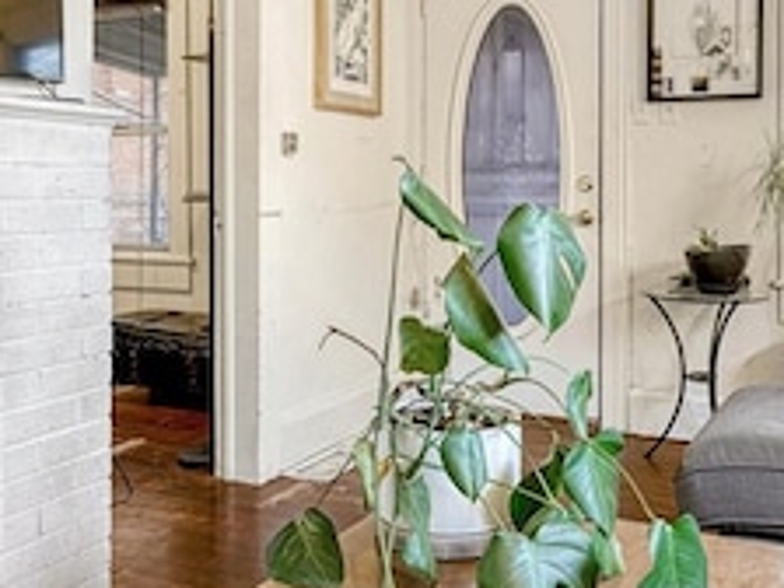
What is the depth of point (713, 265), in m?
3.28
